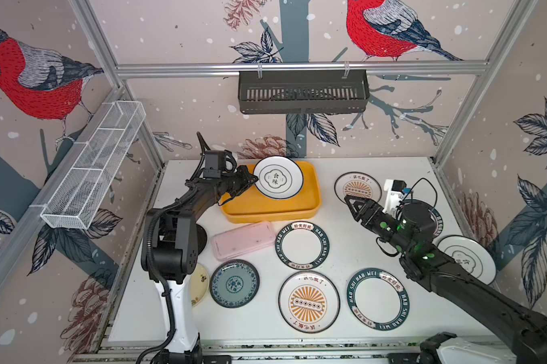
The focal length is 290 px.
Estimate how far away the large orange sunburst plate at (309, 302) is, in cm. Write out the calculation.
Opposite edges: (278, 302), (340, 302)
Real span: about 17.8 cm
Span in the image = 340 - 278 = 62 px
Distance = focal length * real span / span in the image = 290 * 17.8 / 62 = 83.3 cm
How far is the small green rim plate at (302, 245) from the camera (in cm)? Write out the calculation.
Opposite edges: (275, 245), (330, 245)
Real span: about 18.1 cm
Span in the image = 330 - 275 = 55 px
Distance = focal length * real span / span in the image = 290 * 18.1 / 55 = 95.4 cm
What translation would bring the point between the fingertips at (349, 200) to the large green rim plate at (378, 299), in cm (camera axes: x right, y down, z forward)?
9.7, 29.3, 6.0
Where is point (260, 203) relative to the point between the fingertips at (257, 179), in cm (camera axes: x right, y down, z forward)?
1.4, 8.1, -3.7
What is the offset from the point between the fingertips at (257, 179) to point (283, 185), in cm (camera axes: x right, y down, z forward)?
9.0, 2.2, 0.6
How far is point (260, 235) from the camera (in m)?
0.981
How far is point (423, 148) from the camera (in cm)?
121.5
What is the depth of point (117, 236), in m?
0.967
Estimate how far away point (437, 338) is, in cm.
67.8
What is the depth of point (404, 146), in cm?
121.6
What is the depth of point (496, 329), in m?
0.477
